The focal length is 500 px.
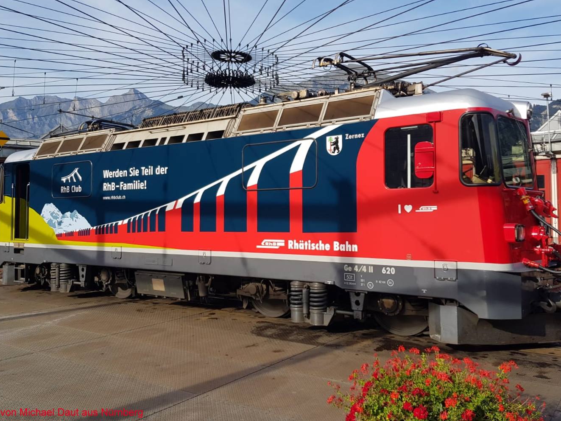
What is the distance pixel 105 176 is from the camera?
11.9 metres

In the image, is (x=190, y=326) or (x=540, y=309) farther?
(x=190, y=326)

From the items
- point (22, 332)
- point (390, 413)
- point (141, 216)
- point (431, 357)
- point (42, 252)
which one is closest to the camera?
point (390, 413)

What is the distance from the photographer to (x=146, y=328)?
374 inches

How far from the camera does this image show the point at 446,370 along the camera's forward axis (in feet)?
12.9

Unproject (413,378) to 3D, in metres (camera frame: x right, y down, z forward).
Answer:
(1.04, 1.30, 3.85)

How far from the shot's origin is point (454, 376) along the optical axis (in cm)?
381

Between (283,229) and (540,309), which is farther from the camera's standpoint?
(283,229)

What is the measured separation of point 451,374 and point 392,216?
3.84 m

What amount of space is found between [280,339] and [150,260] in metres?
3.82

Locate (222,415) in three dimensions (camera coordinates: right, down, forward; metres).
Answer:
(-0.62, 2.20, 5.34)

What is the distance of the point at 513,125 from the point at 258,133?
4.30 metres

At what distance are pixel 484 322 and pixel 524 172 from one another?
2427mm

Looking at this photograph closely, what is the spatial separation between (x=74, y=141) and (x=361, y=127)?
8646mm

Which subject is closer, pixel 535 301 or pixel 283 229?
pixel 535 301

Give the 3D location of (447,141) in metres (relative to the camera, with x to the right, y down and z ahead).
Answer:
(2.38, -0.99, 7.03)

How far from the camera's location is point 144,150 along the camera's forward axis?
36.5 feet

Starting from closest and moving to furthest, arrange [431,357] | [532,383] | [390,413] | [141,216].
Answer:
1. [390,413]
2. [532,383]
3. [431,357]
4. [141,216]

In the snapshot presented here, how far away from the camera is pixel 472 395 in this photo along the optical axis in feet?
11.7

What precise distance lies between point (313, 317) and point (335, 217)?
174cm

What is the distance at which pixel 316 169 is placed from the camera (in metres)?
8.33

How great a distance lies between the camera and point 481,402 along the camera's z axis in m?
3.54

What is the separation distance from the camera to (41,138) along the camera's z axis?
15897 millimetres
